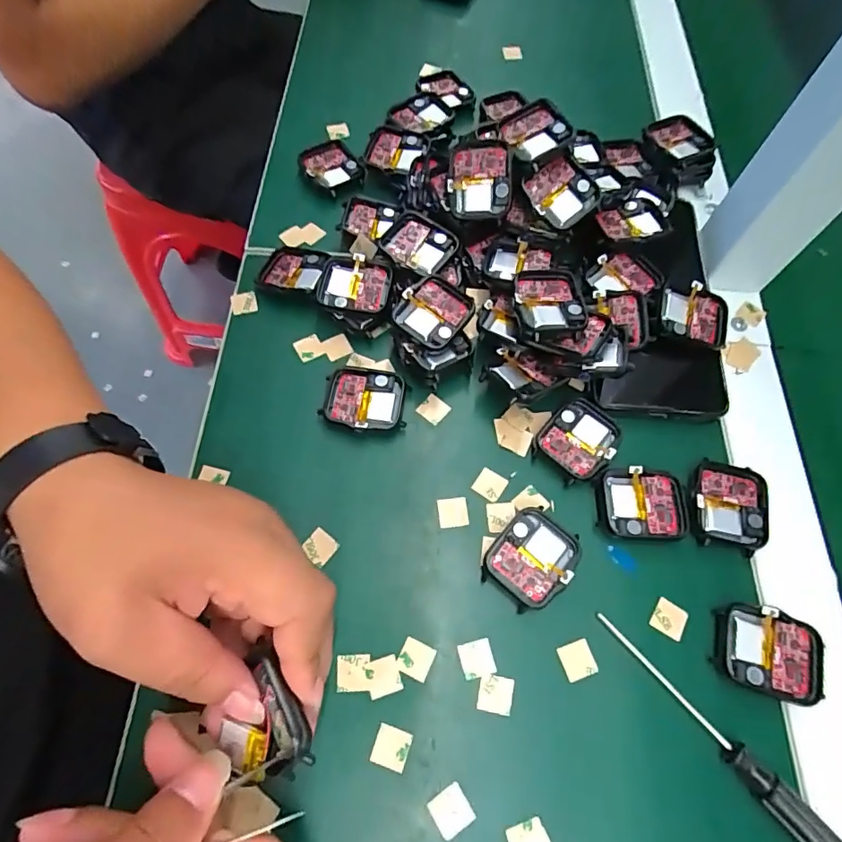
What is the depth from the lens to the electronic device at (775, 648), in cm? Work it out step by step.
Edge pixels: (712, 656), (824, 656)
Physical size across the view ≈ 5.2 cm
Apparent size = 824 - 712 = 112 px
Focal length ≈ 510 px
Depth = focal length · physical size / apparent size = 510 · 5.2 / 112 = 23.7 cm
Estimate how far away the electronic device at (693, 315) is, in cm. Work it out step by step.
Edge pixels: (657, 317), (728, 317)
Physical size across the view ≈ 4.1 cm
Apparent size = 728 - 657 = 71 px
Depth = focal length · physical size / apparent size = 510 · 4.1 / 71 = 29.5 cm
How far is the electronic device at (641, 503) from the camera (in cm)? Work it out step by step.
Edge pixels: (596, 505), (684, 505)
Physical size across the view ≈ 4.6 cm
Apparent size = 684 - 596 = 88 px
Depth = focal length · physical size / apparent size = 510 · 4.6 / 88 = 26.7 cm
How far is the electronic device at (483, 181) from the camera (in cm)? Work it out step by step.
Edge pixels: (478, 141), (478, 221)
Physical size across the view ≈ 4.7 cm
Apparent size = 221 - 141 = 80 px
Depth = focal length · physical size / apparent size = 510 · 4.7 / 80 = 30.0 cm
